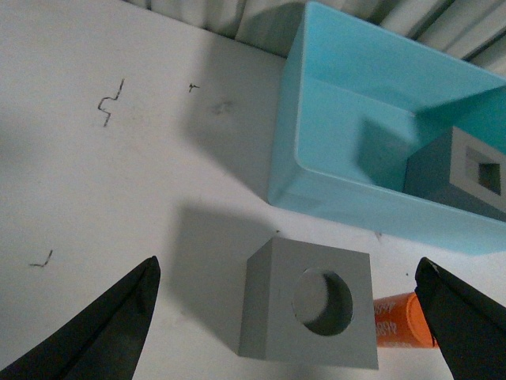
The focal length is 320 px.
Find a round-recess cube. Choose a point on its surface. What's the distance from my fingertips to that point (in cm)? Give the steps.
Where the fingertips would meet: pixel (280, 261), depth ≈ 10.2 cm
Round-recess cube: pixel (310, 310), depth ≈ 24.4 cm
Forward = object depth - fingertip depth = 24.4 - 10.2 = 14.2 cm
Right of the fingertips ≈ 3.6 cm
Down from the fingertips ≈ 6.8 cm
Straight-line distance = √(forward² + right² + down²) = √(14.2² + 3.6² + 6.8²) = 16.2 cm
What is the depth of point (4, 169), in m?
0.298
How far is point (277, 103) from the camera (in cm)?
42.8
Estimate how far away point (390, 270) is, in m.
0.368
